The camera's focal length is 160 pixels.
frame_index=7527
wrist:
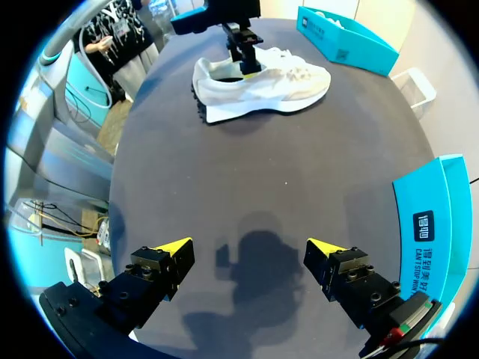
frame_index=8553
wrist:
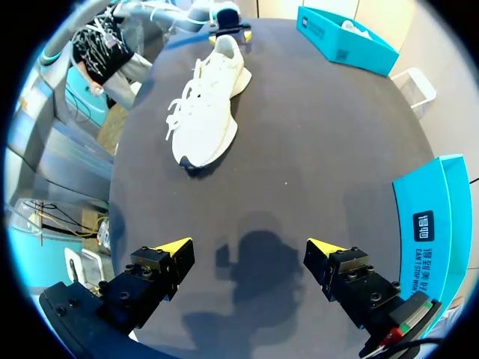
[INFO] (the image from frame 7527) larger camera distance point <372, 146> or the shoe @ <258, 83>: Point <372, 146>.
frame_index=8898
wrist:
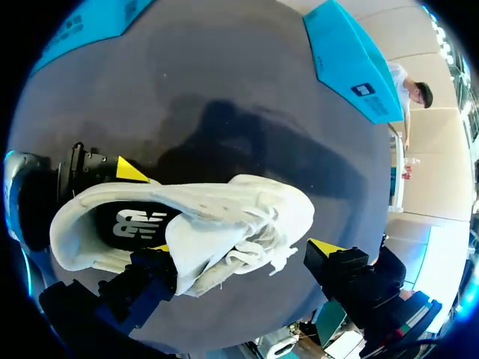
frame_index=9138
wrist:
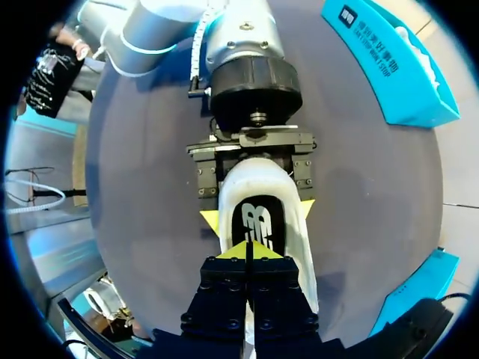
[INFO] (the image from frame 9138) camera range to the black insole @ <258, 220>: 6 inches.
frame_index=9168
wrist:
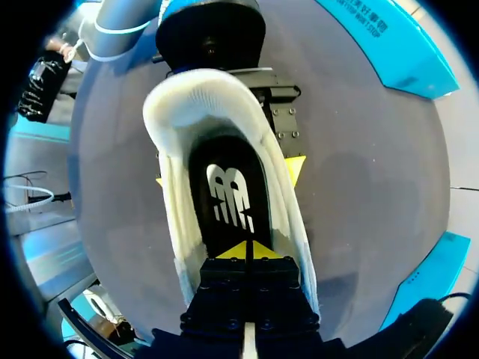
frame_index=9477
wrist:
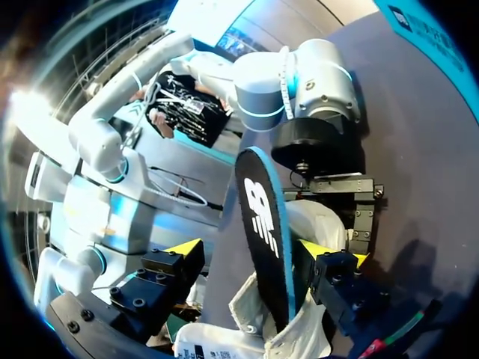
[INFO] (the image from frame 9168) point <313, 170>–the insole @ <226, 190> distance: 4 inches.
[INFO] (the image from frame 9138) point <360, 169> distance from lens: 8 inches.
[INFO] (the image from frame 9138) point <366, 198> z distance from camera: 8 inches.
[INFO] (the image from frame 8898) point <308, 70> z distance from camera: 10 inches.
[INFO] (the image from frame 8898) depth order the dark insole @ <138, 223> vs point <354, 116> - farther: Point <354, 116>.
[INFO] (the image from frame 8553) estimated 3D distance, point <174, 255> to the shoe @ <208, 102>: 9 inches.
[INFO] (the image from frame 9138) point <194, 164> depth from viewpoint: 8 inches.
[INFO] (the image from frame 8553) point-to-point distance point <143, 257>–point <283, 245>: 8 inches.
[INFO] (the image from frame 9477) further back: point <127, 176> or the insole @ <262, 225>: Point <127, 176>.
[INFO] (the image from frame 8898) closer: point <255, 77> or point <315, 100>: Point <255, 77>.
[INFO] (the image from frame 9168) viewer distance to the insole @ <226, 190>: 5 inches.
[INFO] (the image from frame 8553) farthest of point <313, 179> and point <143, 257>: Point <313, 179>.
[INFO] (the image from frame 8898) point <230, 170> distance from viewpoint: 8 inches.
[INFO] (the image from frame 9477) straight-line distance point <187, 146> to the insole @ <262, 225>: 94 inches.
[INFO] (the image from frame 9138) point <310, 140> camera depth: 6 inches.
